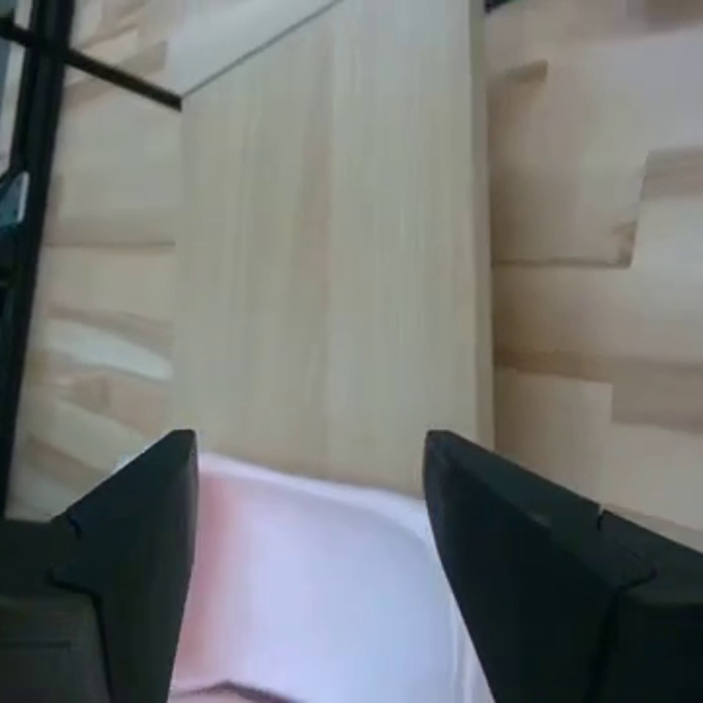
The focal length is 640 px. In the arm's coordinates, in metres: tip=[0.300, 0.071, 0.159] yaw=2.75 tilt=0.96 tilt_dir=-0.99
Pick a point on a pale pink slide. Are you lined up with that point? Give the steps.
Pale pink slide: at (323, 623)
Where the gripper would land if lowered vertically: (674, 437)
Gap right in the picture ≈ -0.093 m
Gap up in the picture ≈ -0.068 m
Picture right, in the arm's axes = (cos(yaw), sin(yaw)) = (cos(2.75), sin(2.75)) = (-0.924, 0.382)
Picture up, in the arm's axes = (-sin(yaw), cos(yaw)) = (-0.382, -0.924)
Move = gap right × picture right + gap up × picture up = -0.093 × (-0.924, 0.382) + (-0.068) × (-0.382, -0.924) = (0.112, 0.027) m
New position = tip + move = (0.300, 0.071) + (0.112, 0.027) = (0.412, 0.098) m
Length of the move = √(0.112² + 0.027²) = 0.115 m
Lined up (within 0.02 m)? 0.115 ≥ 0.02, so no
